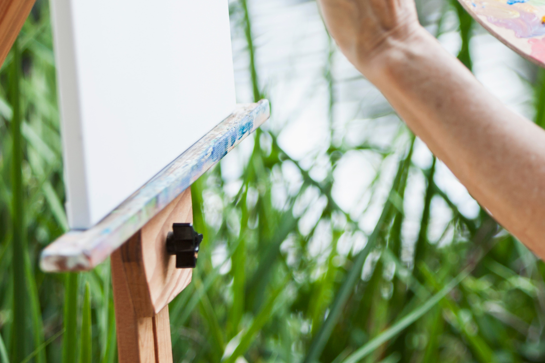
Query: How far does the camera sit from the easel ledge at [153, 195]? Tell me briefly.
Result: Looking through the camera, the easel ledge at [153, 195] is about 73.4 centimetres away.
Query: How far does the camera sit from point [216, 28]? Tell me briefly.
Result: Looking through the camera, point [216, 28] is about 87.0 centimetres away.
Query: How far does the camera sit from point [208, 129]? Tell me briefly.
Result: Looking through the camera, point [208, 129] is about 85.2 centimetres away.
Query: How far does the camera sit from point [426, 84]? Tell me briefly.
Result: Looking through the camera, point [426, 84] is about 68.7 centimetres away.
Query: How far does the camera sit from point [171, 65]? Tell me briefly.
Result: Looking through the camera, point [171, 65] is about 79.2 centimetres away.
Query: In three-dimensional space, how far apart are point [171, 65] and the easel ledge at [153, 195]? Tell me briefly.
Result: Point [171, 65] and the easel ledge at [153, 195] sit about 9.9 centimetres from each other.
